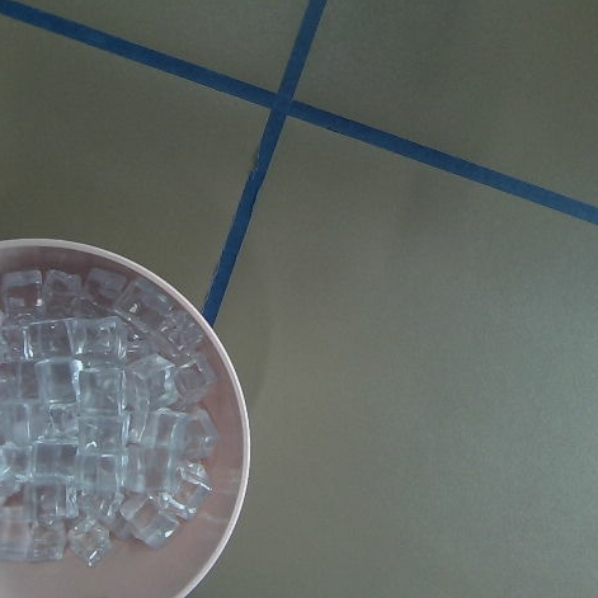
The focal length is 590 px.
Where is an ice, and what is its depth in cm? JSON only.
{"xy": [89, 540], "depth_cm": 33.9}
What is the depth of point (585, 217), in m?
0.374
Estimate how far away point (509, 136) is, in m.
0.370
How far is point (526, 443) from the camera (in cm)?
38.3
